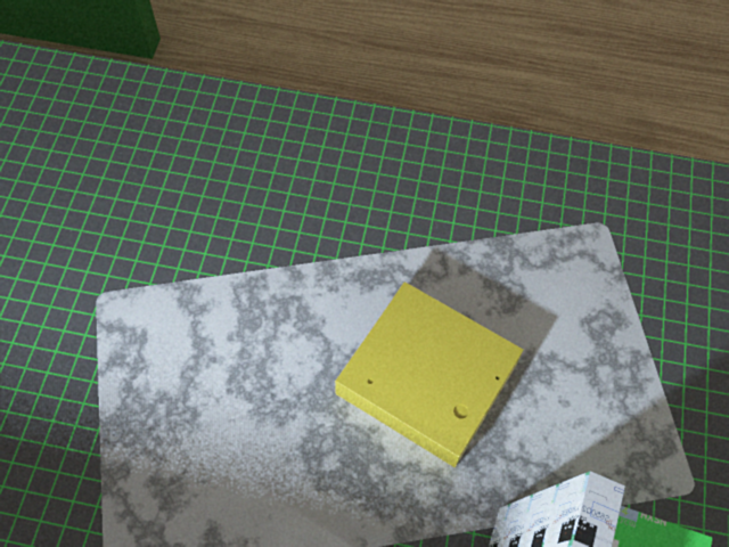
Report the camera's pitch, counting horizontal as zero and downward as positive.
63 degrees

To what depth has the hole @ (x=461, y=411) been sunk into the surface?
0.4 cm

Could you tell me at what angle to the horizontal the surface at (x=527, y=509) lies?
78 degrees

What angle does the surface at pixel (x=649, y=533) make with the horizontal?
0 degrees

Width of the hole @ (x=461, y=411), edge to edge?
1.7 cm

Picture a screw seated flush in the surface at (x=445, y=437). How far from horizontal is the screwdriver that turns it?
90 degrees

